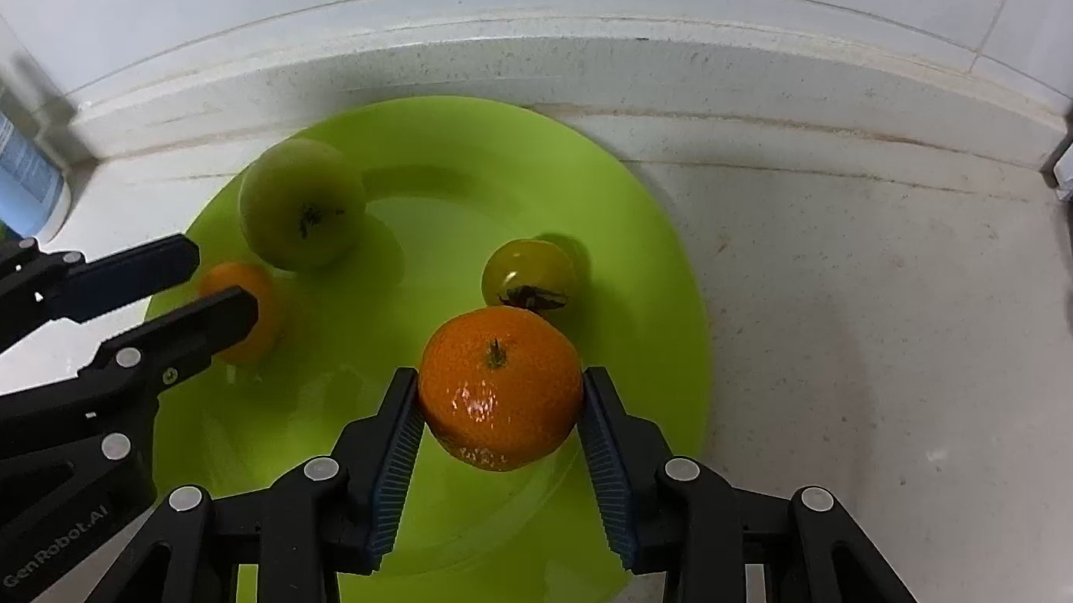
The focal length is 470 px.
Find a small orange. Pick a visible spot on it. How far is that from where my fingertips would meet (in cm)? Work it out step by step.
Where the fingertips would meet: pixel (503, 381), depth: about 12.9 cm
Small orange: pixel (500, 388), depth: about 9.6 cm
Ahead = object depth - fingertip depth = 9.6 - 12.9 = -3.3 cm
Right of the fingertips: about -0.1 cm
Down from the fingertips: about -0.8 cm
Straight-line distance = sqrt(ahead^2 + right^2 + down^2) = sqrt((-3.3)^2 + (-0.1)^2 + (-0.8)^2) = 3.4 cm
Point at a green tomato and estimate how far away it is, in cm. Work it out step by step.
Position in the image: (529, 273)
Opposite edges: (485, 266), (579, 283)
Apparent span = sqrt((579 - 485)^2 + (283 - 266)^2) = 96 px
Real span: about 3.0 cm
Distance from the camera = focal length * real span / apparent span = 470 * 3.0 / 96 = 14.7 cm
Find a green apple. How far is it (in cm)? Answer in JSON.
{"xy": [300, 198], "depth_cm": 15.0}
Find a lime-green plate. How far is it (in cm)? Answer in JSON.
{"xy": [500, 561], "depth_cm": 11.7}
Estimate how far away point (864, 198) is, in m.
0.172
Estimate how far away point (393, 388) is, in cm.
10.4
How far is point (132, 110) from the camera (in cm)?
22.7
